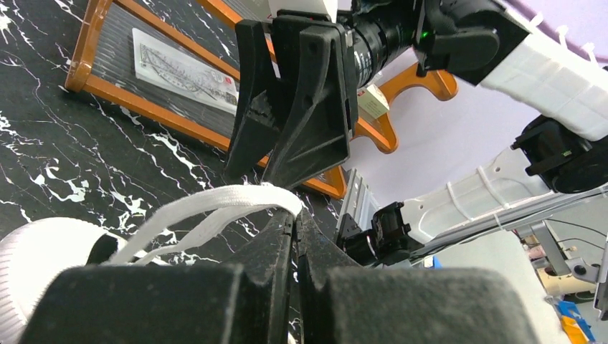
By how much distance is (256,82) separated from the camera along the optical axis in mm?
230

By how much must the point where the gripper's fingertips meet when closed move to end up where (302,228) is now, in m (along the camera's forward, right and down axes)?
(-0.038, 0.004, 0.001)

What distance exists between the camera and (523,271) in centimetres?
247.0

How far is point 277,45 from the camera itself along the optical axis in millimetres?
226

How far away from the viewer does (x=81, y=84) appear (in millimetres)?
303

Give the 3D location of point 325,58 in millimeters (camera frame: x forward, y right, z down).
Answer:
(187, 17, -71)

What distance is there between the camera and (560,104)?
312 millimetres

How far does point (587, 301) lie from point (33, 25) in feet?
11.173

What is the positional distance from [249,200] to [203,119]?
13.10 inches

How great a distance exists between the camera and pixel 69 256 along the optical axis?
21.8 cm

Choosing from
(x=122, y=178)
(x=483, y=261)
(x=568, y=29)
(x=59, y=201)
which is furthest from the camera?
(x=483, y=261)

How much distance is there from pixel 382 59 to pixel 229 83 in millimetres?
323

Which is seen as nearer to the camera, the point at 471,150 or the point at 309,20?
the point at 309,20

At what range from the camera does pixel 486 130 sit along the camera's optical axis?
69.1 centimetres

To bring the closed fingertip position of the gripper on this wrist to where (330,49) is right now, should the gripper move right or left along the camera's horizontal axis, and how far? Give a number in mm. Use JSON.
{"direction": "right", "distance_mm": 22}

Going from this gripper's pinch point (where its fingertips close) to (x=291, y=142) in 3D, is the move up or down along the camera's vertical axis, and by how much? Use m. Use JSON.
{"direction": "up", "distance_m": 0.040}

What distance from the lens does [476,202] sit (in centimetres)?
44.3

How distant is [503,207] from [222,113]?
1.413ft

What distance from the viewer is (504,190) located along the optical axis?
41.7cm

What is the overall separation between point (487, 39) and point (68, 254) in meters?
0.351

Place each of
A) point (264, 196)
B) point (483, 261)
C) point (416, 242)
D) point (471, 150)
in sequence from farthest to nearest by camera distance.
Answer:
point (483, 261) → point (471, 150) → point (416, 242) → point (264, 196)

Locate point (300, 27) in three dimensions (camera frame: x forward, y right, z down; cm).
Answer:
(20.1, 0.2, -9.6)

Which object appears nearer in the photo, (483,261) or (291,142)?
(291,142)

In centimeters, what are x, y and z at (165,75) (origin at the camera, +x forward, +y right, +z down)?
(40.5, -17.5, -13.1)

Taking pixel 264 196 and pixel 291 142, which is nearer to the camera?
pixel 264 196

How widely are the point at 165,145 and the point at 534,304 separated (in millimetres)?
2834

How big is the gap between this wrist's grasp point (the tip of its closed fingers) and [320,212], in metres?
0.457
